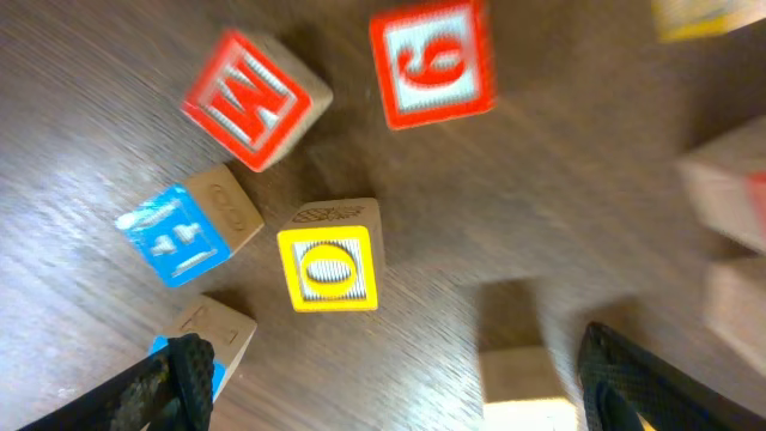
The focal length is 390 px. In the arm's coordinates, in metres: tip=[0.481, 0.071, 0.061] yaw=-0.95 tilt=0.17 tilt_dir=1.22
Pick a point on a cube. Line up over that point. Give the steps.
Cube: at (193, 225)
Where the gripper would land: (397, 250)
Offset right in the picture ≈ -0.066 m
Offset up in the picture ≈ 0.019 m
Picture right, in the arm's axes = (cos(yaw), sin(yaw)) = (cos(-0.95), sin(-0.95)) = (0.582, -0.813)
Picture up, in the arm's axes = (-sin(yaw), cos(yaw)) = (0.813, 0.582)
Move = offset right × picture right + offset up × picture up = -0.066 × (0.582, -0.813) + 0.019 × (0.813, 0.582) = (-0.023, 0.065) m
Goal = tip + move = (0.481, 0.071) + (-0.023, 0.065) = (0.458, 0.136) m
Distance to move = √((-0.023)² + 0.065²) = 0.069 m
Already lined up (within 0.02 m)? 0.069 ≥ 0.02, so no
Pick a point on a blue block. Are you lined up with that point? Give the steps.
Blue block: at (169, 229)
Where the gripper would land: (397, 250)
Offset right in the picture ≈ -0.075 m
Offset up in the picture ≈ 0.017 m
Picture right, in the arm's axes = (cos(yaw), sin(yaw)) = (cos(-0.95), sin(-0.95)) = (0.582, -0.813)
Picture up, in the arm's axes = (-sin(yaw), cos(yaw)) = (0.813, 0.582)
Move = offset right × picture right + offset up × picture up = -0.075 × (0.582, -0.813) + 0.017 × (0.813, 0.582) = (-0.030, 0.071) m
Goal = tip + move = (0.481, 0.071) + (-0.030, 0.071) = (0.451, 0.142) m
Distance to move = √((-0.030)² + 0.071²) = 0.077 m
Lined up (within 0.02 m)? 0.077 ≥ 0.02, so no
